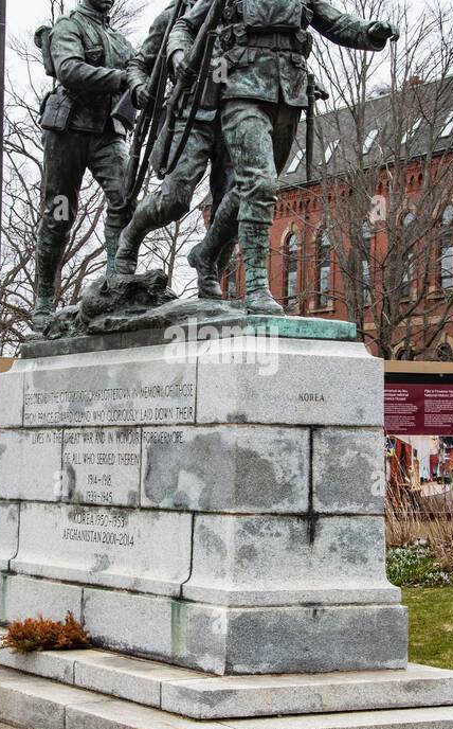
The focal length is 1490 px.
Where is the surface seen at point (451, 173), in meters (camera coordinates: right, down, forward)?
(5.22, -4.43, 34.81)

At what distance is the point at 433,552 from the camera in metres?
16.5

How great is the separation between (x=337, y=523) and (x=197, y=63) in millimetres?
3082

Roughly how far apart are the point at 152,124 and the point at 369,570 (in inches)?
148

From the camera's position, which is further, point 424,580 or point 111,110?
point 424,580

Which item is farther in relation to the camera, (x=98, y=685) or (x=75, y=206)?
(x=75, y=206)

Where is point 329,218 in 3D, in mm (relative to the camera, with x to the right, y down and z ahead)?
(2393, -3374, 34744)

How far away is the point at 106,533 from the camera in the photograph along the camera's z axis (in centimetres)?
959

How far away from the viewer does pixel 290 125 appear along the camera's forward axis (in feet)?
31.4

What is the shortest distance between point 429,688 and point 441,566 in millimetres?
8005

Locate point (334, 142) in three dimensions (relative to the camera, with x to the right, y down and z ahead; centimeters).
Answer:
(257, -526, 3557)

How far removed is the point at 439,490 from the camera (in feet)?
58.8

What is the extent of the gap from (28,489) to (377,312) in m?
24.2

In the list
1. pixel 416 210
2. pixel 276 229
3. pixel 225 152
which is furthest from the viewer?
pixel 276 229

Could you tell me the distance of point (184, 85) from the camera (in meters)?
9.48

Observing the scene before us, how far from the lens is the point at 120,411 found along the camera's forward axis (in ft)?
31.4

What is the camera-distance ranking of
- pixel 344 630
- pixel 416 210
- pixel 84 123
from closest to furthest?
pixel 344 630, pixel 84 123, pixel 416 210

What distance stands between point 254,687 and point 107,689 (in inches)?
43.6

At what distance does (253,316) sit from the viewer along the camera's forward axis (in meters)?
8.64

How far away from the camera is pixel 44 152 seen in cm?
1173

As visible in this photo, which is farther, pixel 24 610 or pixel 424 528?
pixel 424 528

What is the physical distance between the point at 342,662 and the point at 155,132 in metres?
4.16

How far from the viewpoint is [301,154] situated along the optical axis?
37.7m
